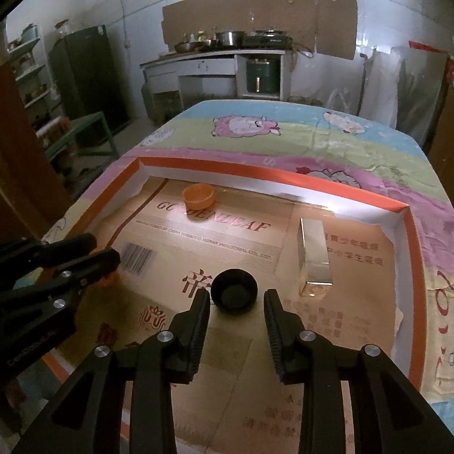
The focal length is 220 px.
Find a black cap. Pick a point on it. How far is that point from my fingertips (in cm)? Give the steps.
Where the fingertips would meet: at (240, 299), depth ≈ 12.9 cm
Black cap: at (233, 287), depth ≈ 14.2 cm
Forward = object depth − fingertip depth = 14.2 − 12.9 = 1.3 cm
Right of the fingertips ≈ -0.4 cm
Down from the fingertips ≈ -0.4 cm
Distance = √(forward² + right² + down²) = √(1.3² + (-0.4)² + (-0.4)²) = 1.4 cm
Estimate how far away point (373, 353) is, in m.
0.061
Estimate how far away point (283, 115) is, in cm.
35.8
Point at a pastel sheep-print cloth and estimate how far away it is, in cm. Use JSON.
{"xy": [324, 144], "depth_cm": 28.0}
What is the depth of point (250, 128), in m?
0.323
